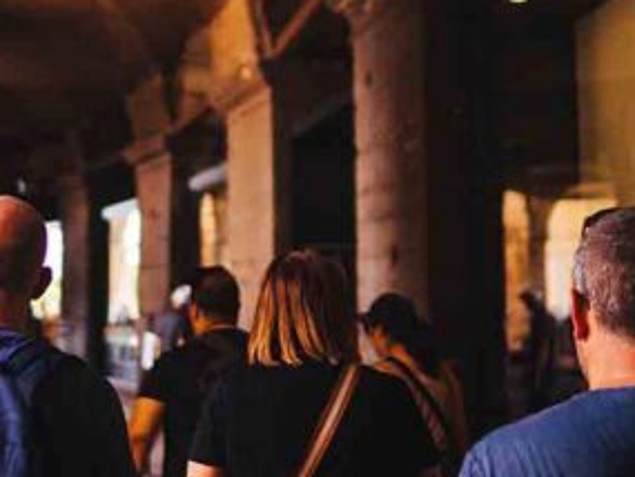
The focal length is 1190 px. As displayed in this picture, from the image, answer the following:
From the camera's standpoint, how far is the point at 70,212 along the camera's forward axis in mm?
22611

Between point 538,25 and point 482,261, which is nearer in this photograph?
point 482,261

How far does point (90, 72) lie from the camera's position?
19.4 meters

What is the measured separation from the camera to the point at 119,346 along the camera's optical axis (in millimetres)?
20654

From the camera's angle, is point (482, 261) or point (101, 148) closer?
point (482, 261)

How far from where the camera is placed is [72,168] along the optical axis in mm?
22667

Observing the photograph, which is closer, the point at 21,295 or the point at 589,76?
the point at 21,295

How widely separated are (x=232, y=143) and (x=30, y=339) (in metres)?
12.4

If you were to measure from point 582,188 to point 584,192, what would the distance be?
47 mm

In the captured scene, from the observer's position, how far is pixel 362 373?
241 centimetres

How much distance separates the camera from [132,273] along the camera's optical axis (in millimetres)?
21862

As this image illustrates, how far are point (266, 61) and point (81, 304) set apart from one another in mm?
9686

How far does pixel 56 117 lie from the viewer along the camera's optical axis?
2212cm

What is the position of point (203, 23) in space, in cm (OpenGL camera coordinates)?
(-146, 276, -1518)

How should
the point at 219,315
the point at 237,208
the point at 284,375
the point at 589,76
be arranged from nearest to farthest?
1. the point at 284,375
2. the point at 219,315
3. the point at 589,76
4. the point at 237,208

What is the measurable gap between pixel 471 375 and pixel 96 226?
48.2 ft

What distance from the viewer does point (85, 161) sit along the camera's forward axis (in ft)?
72.1

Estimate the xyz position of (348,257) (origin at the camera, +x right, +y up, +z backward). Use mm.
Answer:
(359, -220, -14148)

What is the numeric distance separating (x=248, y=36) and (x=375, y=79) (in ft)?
14.4

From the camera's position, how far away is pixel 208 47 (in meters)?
15.2

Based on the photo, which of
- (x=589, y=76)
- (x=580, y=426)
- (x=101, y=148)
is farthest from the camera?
(x=101, y=148)

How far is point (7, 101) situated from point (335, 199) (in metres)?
9.46

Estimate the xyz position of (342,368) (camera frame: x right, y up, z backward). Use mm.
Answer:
(48, -262, -2423)
